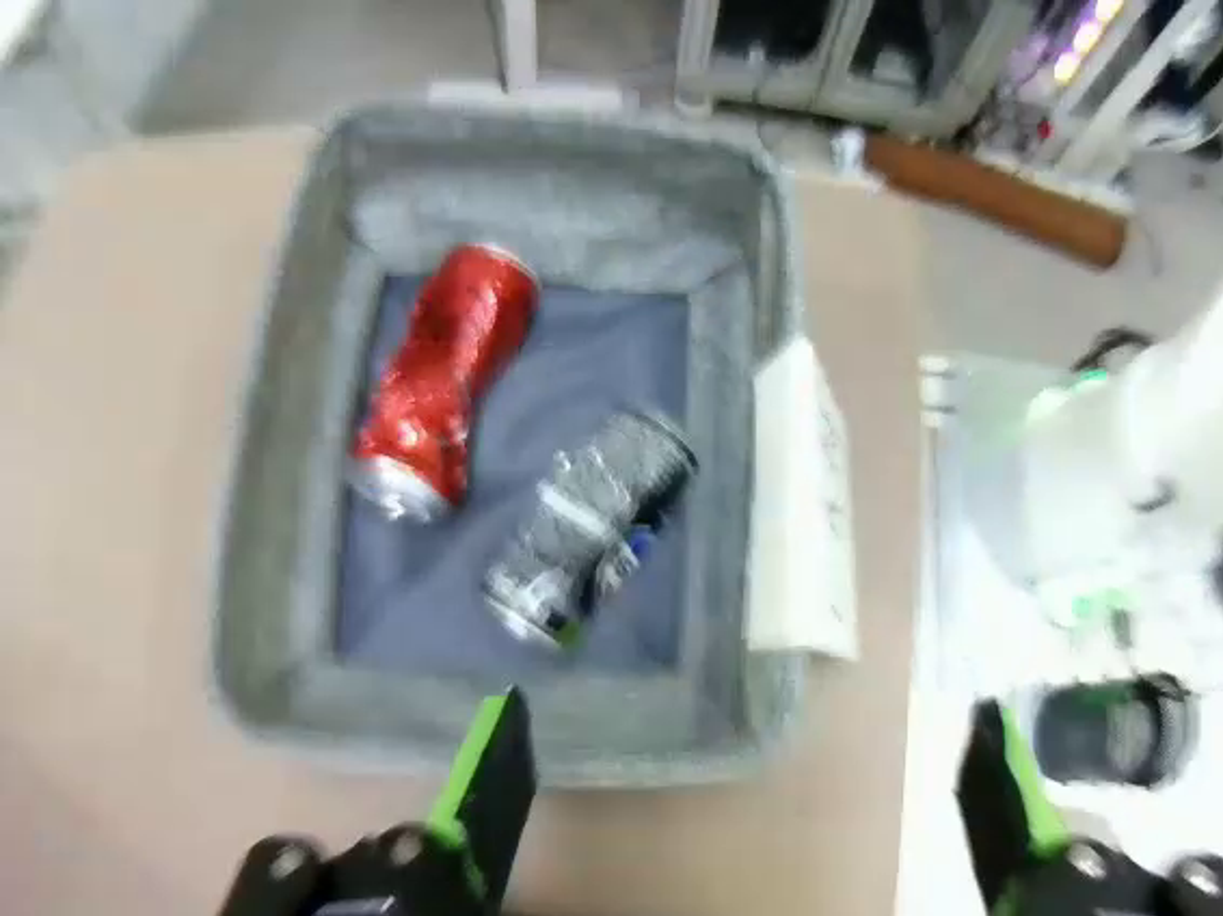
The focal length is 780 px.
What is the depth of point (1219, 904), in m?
0.075
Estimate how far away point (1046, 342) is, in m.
1.464
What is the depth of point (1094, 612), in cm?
51.6
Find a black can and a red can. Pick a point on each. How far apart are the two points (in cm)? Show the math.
Black can: pixel (608, 495), depth ≈ 33.2 cm
Red can: pixel (472, 312), depth ≈ 33.9 cm
Offset across the image ≈ 10.6 cm
Depth offset = 33.9 − 33.2 = 0.7 cm
Total distance = √(offset across the image² + depth offset²) = √(10.6² + 0.7²) = 10.6 cm
